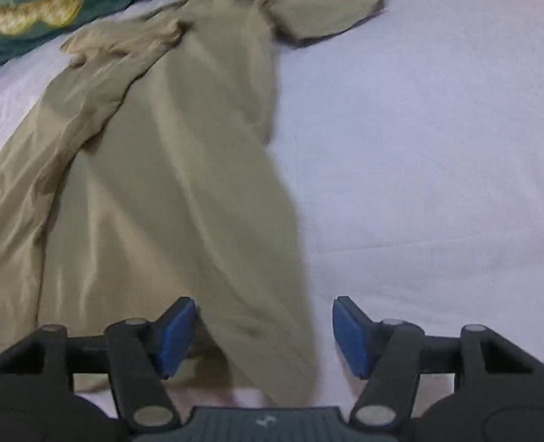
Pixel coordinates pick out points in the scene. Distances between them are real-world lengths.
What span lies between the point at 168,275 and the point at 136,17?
0.518 metres

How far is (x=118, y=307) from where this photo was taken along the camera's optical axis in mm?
187

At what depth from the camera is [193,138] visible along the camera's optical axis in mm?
254

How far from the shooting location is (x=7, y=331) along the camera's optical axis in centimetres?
17.4

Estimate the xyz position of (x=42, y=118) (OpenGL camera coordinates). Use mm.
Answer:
(-234, 104, -324)

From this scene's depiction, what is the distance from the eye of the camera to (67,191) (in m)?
0.248

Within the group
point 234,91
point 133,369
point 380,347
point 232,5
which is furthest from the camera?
point 232,5

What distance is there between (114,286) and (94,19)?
0.655 m

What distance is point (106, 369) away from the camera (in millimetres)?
80

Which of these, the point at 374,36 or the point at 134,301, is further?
the point at 374,36

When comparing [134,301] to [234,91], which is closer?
[134,301]

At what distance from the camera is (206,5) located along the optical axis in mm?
451

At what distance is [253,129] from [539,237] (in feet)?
0.634

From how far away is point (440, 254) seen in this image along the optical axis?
0.173m

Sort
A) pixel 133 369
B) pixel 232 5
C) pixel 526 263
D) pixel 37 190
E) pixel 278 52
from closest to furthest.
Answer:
pixel 133 369
pixel 526 263
pixel 37 190
pixel 278 52
pixel 232 5

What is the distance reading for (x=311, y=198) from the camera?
8.37 inches

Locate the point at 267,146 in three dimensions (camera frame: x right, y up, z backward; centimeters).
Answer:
(-0.3, 5.0, -24.8)

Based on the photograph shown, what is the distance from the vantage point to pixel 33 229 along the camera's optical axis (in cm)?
22.6

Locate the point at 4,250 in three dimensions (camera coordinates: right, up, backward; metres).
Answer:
(-0.189, -0.022, -0.219)

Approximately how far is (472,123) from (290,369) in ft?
0.648

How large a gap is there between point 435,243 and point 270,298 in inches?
3.42

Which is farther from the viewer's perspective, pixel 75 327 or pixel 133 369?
pixel 75 327

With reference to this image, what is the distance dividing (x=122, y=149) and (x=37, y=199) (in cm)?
7.5
